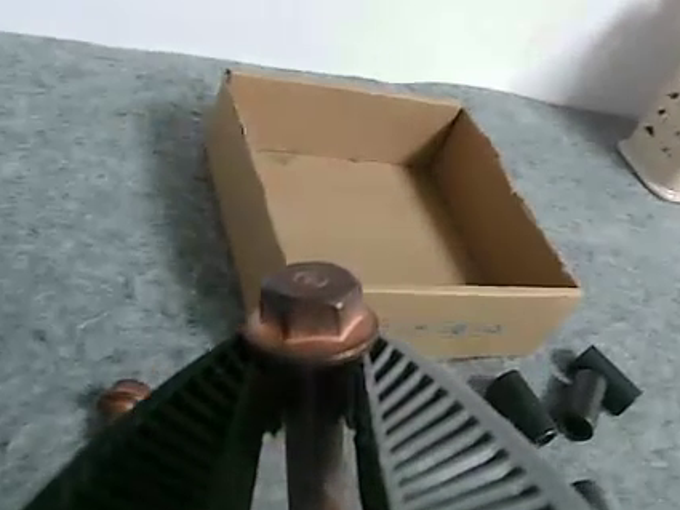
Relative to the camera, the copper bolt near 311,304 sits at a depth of 113 mm.
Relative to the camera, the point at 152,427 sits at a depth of 100 mm.
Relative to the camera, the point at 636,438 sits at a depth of 369 mm.
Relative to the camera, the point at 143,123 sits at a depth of 397 mm.
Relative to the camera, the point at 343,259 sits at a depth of 379 mm.
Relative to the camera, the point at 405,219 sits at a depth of 421 mm.
